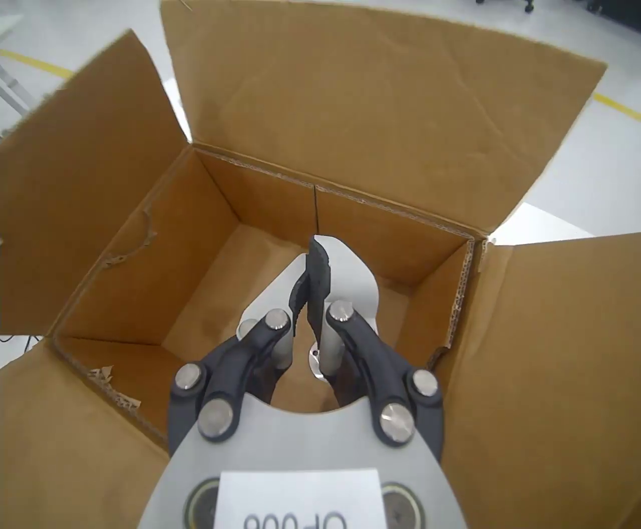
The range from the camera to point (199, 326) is 33.8 centimeters.
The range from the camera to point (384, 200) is 21.0 centimeters.
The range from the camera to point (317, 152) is 20.4 centimeters.
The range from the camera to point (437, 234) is 21.1 centimeters.
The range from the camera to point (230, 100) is 20.1 centimeters.
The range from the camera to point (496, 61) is 11.4 centimeters.
